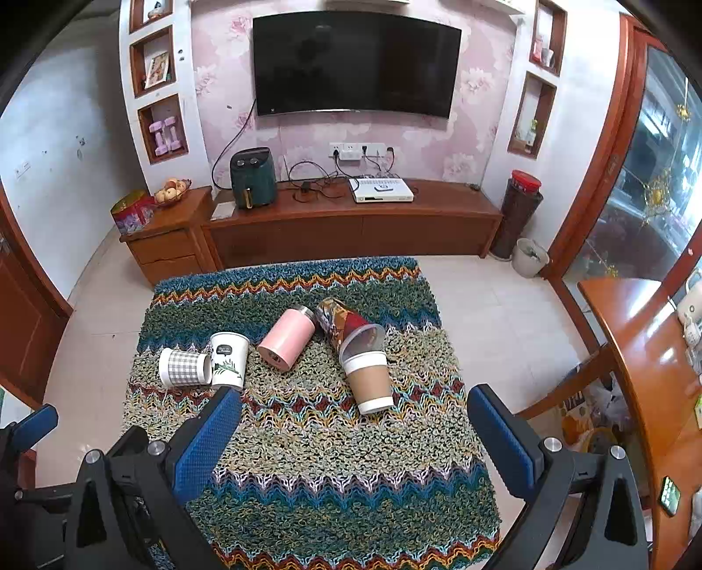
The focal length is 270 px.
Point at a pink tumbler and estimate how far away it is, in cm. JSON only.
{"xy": [284, 343], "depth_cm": 42.3}
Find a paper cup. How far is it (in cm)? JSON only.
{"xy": [230, 347], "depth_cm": 40.5}
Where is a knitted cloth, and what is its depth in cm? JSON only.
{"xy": [313, 483], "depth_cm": 34.0}
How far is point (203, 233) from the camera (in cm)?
124.9
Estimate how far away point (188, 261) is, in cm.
126.3
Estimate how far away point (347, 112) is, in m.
1.224
